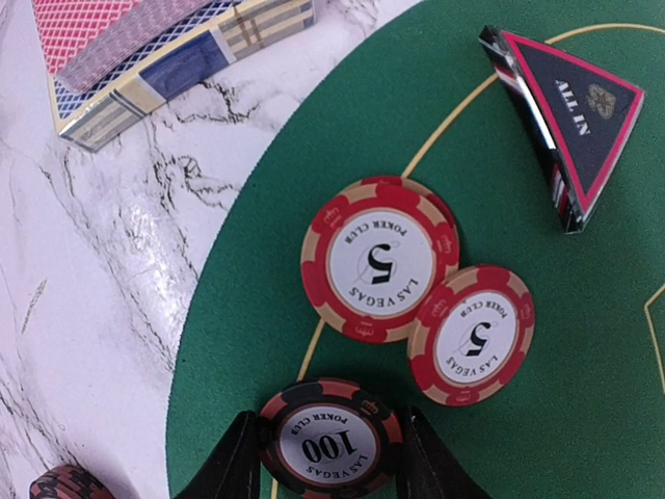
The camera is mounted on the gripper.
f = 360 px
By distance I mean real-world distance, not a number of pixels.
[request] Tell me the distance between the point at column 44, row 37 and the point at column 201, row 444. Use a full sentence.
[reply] The real-world distance between the point at column 44, row 37 and the point at column 201, row 444 is approximately 5.4 inches.
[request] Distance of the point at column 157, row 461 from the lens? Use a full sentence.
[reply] The range from the camera to the point at column 157, row 461 is 3.9 inches.
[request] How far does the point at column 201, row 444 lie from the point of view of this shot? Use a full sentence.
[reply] The point at column 201, row 444 sits 3.8 inches from the camera.
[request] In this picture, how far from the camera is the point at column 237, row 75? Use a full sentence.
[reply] The range from the camera to the point at column 237, row 75 is 4.1 inches.
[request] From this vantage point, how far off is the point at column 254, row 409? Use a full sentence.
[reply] The camera is separated from the point at column 254, row 409 by 3.8 inches.
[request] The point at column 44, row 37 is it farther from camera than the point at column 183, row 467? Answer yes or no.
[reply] no
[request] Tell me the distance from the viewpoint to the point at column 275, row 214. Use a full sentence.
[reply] Relative to the camera, the point at column 275, row 214 sits at a depth of 3.9 inches.
